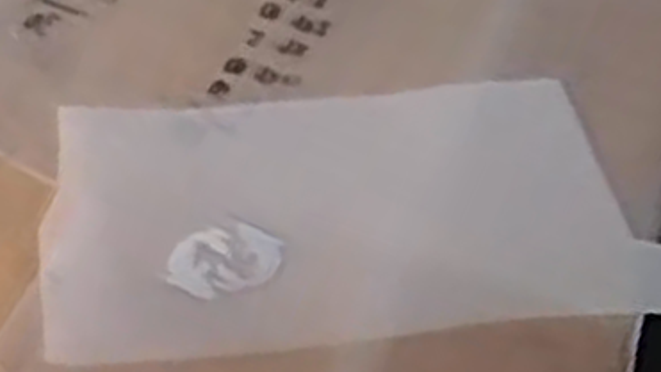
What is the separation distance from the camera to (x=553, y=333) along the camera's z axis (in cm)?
47.1

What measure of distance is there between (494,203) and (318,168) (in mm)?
67

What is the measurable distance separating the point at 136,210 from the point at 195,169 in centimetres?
3.2

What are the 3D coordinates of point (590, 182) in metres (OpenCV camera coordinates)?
(0.098, -0.001, 0.530)

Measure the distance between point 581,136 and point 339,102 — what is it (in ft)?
0.313

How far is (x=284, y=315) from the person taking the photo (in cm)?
47.1

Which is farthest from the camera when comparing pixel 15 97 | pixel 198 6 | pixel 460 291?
pixel 198 6

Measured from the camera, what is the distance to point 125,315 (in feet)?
1.504

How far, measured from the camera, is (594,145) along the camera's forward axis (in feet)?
1.788

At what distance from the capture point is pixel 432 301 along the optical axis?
0.478 m

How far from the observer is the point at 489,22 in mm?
590

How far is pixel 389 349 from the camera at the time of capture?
1.522 ft

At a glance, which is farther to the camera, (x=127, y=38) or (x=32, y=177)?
(x=127, y=38)

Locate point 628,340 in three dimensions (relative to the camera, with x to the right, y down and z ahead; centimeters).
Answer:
(10.0, 5.2, 47.5)

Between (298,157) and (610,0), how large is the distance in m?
0.169

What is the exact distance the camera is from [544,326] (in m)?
0.474

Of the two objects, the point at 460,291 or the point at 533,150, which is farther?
the point at 533,150

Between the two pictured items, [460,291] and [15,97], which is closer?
[460,291]

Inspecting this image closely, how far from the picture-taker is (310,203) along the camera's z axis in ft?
1.676

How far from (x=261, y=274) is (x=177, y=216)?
3.8cm

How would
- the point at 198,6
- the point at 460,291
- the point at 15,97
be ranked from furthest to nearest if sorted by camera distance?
the point at 198,6 → the point at 15,97 → the point at 460,291

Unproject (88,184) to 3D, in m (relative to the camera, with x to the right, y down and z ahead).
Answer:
(-0.088, -0.001, 0.500)

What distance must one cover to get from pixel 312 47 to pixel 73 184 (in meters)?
0.130
